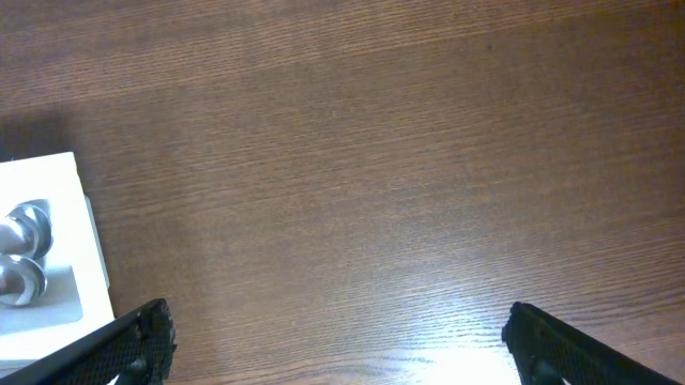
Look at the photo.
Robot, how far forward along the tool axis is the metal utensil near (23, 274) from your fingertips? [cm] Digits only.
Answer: 13
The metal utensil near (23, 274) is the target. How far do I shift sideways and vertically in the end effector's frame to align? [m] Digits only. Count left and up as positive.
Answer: [0.23, -0.09]
